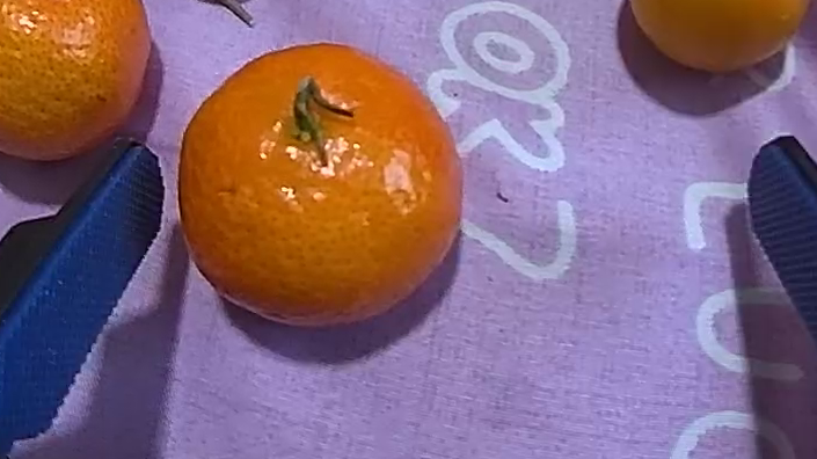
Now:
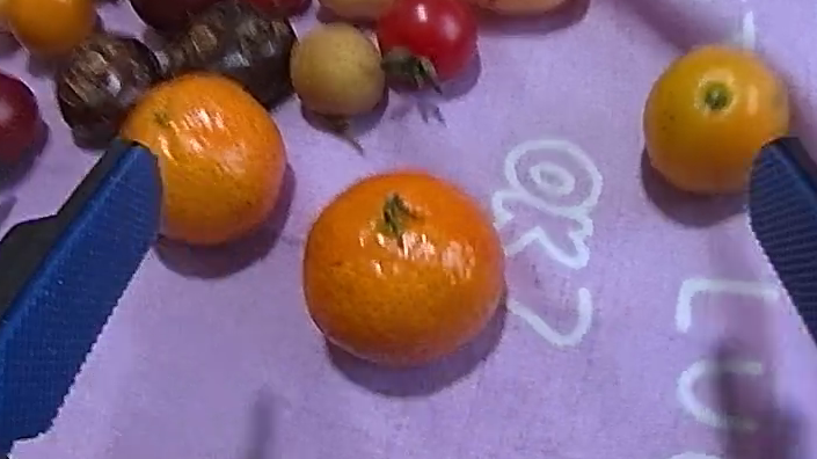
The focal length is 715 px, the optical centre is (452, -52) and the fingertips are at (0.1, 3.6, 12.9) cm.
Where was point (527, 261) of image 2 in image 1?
[484, 166]
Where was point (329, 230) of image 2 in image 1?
[213, 135]
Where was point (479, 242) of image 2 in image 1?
[432, 149]
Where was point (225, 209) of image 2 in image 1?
[67, 108]
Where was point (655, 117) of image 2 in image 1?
out of view
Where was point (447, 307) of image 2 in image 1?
[395, 246]
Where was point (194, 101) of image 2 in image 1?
out of view
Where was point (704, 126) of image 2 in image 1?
out of view
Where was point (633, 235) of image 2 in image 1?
[617, 127]
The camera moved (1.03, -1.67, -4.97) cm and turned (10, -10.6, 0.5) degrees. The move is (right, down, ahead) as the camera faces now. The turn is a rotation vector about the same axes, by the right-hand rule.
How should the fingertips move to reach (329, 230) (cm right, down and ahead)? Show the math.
Match in image 1: (213, 135)
Lens distortion: too large to triangulate
Depth by eye ≈ 15.0 cm
Right of the camera ≈ -2.8 cm
Down from the camera ≈ 6.3 cm
Offset = (right, down, depth) - fingertips = (-2.8, 6.3, 15.0) - (0.1, 3.6, 12.9) = (-2.9, 2.7, 2.1) cm
Between the fingers? no
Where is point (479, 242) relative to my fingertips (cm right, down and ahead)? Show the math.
Match in image 1: (432, 149)
Lens distortion: large, but it has little effect on this depth
Without the rotation = (432, 149) rotated by (-10, 10.6, -0.5) degrees = (571, 296)
Shift in x = 571 - 479 = 92 px
Pixels from centre = 571 - 452 = 119 px
Depth = (focal length · move right - pixels from centre · move ahead) / shift = (715 · 1.03 - 119 · (-4.97)) / 92 = (736.45 - (-591.43)) / 92 = 1327.88 / 92 = 14.4 cm
Right of the camera ≈ 0.6 cm
Down from the camera ≈ 6.3 cm
Offset = (right, down, depth) - fingertips = (0.6, 6.3, 14.4) - (0.1, 3.6, 12.9) = (0.5, 2.7, 1.5) cm
Between the fingers? no
